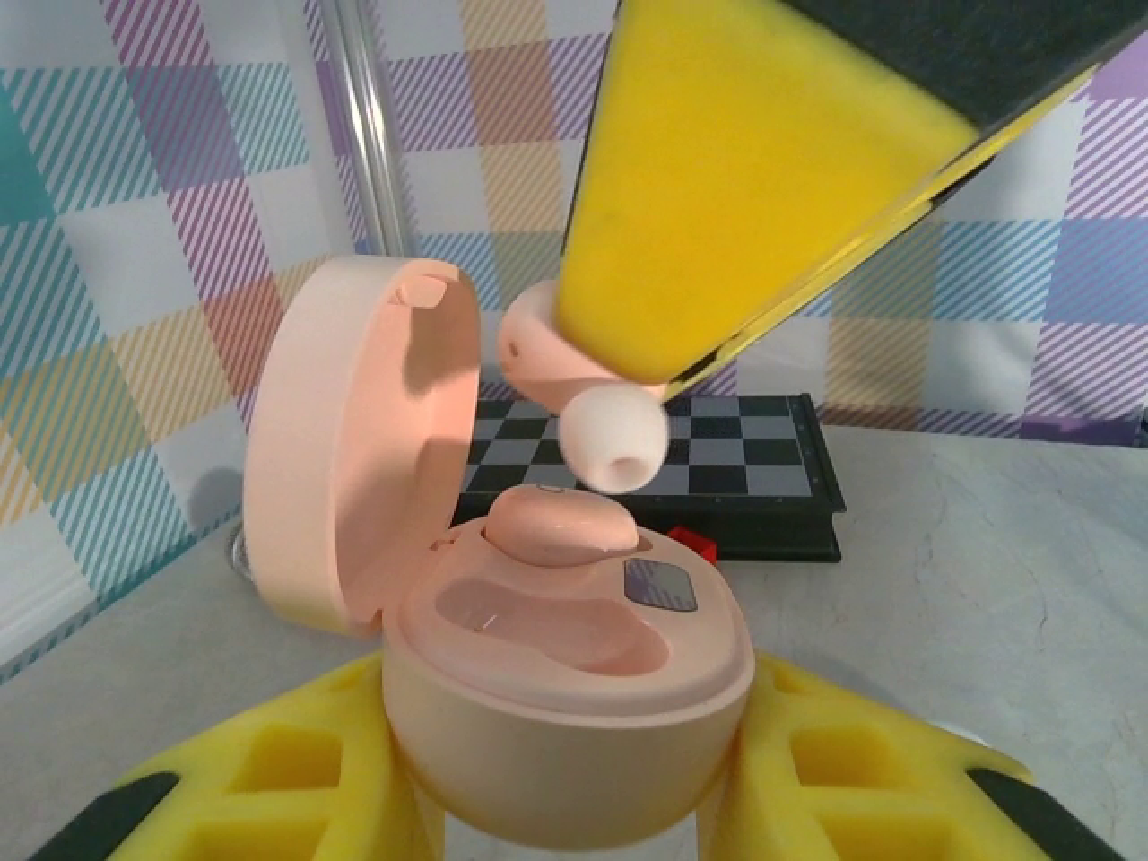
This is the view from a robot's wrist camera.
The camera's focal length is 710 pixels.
In this picture, how far from the camera is the seated earbud @ (547, 528)? Report lengths in inches. Reply in plain English.
Answer: The camera is separated from the seated earbud @ (547, 528) by 3.4 inches.
How far is the charging case @ (564, 704) from where the picture was taken? Report lengths in inches. Reply in plain English.
Answer: In this image, the depth of the charging case @ (564, 704) is roughly 2.3 inches.
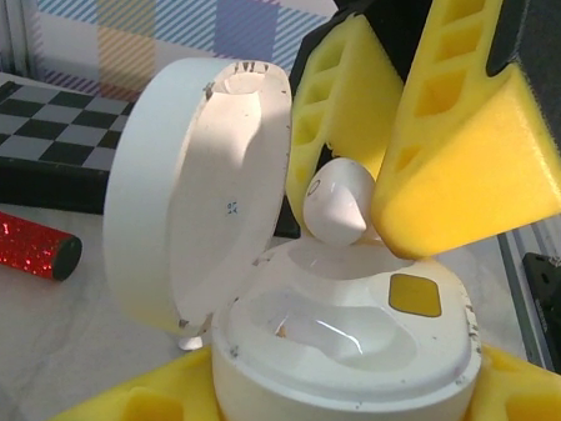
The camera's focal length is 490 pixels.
In this picture, how far from the camera is the white earbud @ (341, 188)? Report lengths in inches. Reply in plain English.
Answer: The camera is separated from the white earbud @ (341, 188) by 3.8 inches.
How far is the hinged lid @ (199, 168) from where the picture was taken? Report lengths in inches. Reply in plain English.
Answer: In this image, the depth of the hinged lid @ (199, 168) is roughly 3.3 inches.
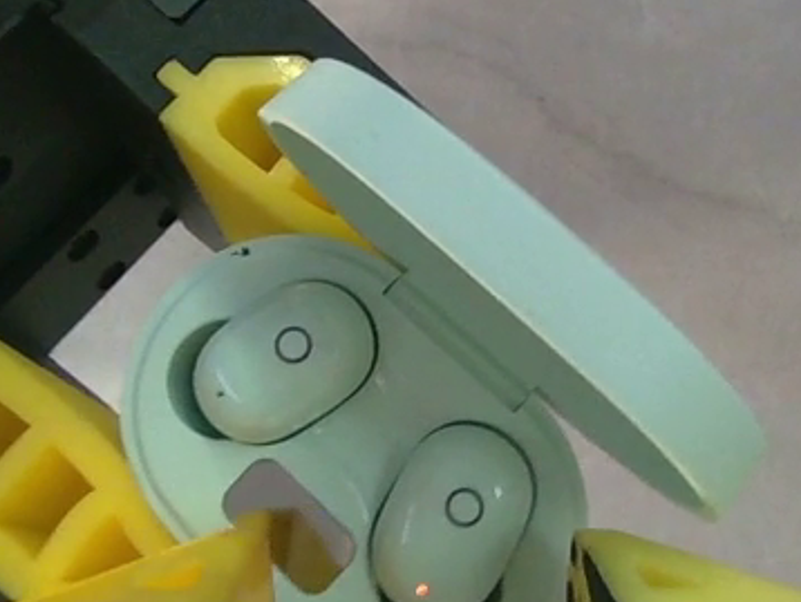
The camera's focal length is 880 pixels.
In this picture, how far from the camera is the pale green charging case @ (509, 330)? Report lengths in inches. Reply in plain English.
Answer: The camera is separated from the pale green charging case @ (509, 330) by 3.1 inches.
How far is the earbud @ (285, 363) from where the picture was taken? Report lengths in inches. Reply in plain English.
Answer: In this image, the depth of the earbud @ (285, 363) is roughly 3.9 inches.
